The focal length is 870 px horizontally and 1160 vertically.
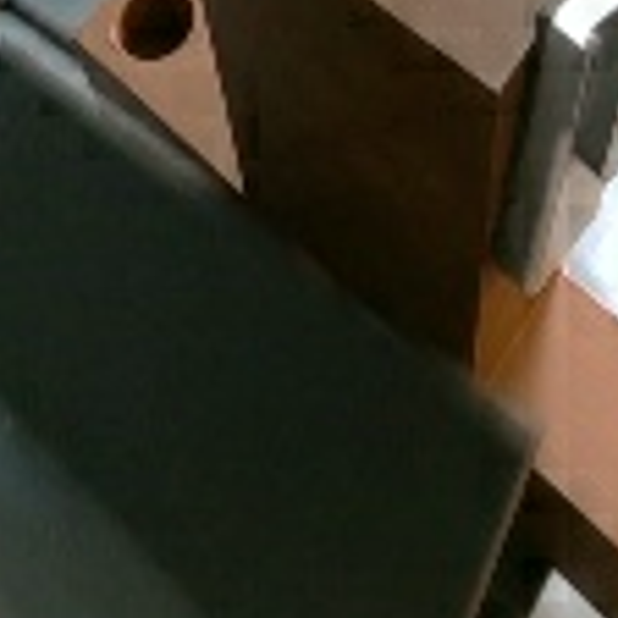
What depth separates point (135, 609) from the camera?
0.142 meters

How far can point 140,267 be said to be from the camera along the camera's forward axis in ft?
0.506

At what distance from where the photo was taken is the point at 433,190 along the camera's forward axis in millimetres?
127

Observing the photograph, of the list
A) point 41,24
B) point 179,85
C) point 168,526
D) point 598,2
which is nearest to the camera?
point 598,2

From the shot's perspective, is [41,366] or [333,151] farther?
[41,366]

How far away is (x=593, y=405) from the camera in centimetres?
16.6

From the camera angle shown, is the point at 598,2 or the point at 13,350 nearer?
the point at 598,2

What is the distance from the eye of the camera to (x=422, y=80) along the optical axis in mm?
115

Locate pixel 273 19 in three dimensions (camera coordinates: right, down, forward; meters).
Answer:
(-0.006, -0.034, 0.133)

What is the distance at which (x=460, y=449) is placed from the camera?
0.411 ft

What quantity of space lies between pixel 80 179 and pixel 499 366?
0.277 ft

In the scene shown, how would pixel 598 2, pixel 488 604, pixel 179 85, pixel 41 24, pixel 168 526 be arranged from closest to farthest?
pixel 598 2
pixel 168 526
pixel 488 604
pixel 179 85
pixel 41 24

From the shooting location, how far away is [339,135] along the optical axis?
13.7 centimetres

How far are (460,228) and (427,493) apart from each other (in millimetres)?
30

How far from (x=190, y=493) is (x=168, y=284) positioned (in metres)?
0.027

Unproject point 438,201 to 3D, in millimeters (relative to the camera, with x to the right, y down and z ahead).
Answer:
(19, -12, 127)

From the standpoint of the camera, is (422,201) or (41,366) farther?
(41,366)

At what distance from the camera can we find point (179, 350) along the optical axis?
0.493 feet

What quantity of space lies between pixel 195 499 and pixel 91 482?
0.024 m

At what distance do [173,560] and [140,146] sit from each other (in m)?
0.055

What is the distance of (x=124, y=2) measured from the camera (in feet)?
0.711

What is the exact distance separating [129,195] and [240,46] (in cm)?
2.9

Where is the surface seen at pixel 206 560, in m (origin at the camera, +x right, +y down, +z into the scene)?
(-0.017, 0.032, 0.148)
